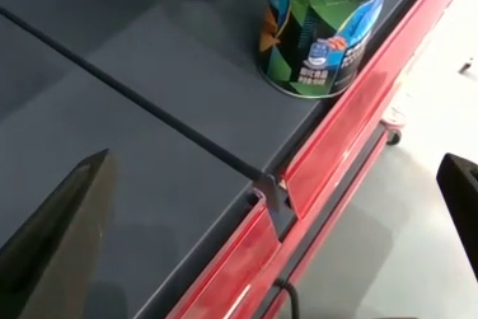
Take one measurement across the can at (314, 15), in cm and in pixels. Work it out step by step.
True span ~ 5.8 cm
Opposite edges: (269, 5), (373, 28)
Apparent span = sqrt((373 - 269)**2 + (28 - 5)**2) = 107 px
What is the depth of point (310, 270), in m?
1.165
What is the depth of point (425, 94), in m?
1.576
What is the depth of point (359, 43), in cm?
23.6
